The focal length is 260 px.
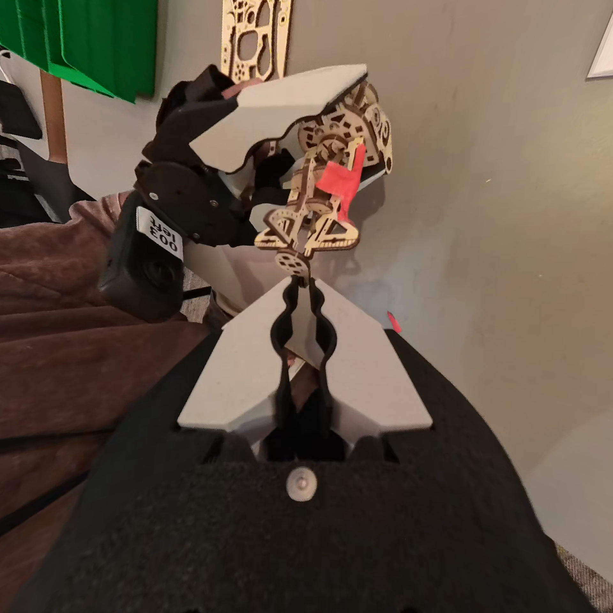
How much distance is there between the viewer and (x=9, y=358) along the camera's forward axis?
0.256 m

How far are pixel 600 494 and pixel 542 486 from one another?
3.4 centimetres

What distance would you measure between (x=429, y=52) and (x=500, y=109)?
6.9 centimetres

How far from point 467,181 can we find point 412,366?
188mm

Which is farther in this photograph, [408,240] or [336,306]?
[408,240]

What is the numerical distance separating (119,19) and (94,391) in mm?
424

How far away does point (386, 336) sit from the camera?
0.092 meters

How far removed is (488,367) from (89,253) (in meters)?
0.491

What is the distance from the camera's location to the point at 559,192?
17.3 centimetres

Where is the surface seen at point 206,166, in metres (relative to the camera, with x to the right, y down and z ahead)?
(-0.064, -0.090, 0.165)

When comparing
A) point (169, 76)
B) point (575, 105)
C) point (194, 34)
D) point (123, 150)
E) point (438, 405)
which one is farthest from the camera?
point (123, 150)

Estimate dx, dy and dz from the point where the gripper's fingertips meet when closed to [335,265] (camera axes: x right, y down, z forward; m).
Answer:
(0.032, -0.029, 0.121)

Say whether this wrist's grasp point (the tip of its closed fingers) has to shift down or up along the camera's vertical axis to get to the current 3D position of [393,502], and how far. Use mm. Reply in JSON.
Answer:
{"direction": "down", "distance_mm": 51}

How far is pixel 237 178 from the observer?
0.192m

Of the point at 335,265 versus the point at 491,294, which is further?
the point at 335,265

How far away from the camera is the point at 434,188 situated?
0.211 meters

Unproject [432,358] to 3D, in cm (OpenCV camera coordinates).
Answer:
(11.9, 4.9, 24.3)

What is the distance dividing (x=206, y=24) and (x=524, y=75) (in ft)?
1.073

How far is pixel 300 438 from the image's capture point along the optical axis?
312 mm

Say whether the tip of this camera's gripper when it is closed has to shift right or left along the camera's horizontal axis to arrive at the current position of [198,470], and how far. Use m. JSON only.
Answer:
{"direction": "left", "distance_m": 0.021}

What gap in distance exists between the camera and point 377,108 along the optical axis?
14.4cm

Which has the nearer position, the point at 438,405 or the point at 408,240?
the point at 438,405

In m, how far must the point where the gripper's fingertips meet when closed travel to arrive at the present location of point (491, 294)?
0.159

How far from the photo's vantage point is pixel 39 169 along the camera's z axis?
1.027 meters

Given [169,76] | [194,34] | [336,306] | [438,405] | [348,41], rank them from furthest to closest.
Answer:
1. [169,76]
2. [194,34]
3. [348,41]
4. [336,306]
5. [438,405]

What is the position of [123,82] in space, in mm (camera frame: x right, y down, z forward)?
(-230, -281, 324)

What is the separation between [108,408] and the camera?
28.5 cm
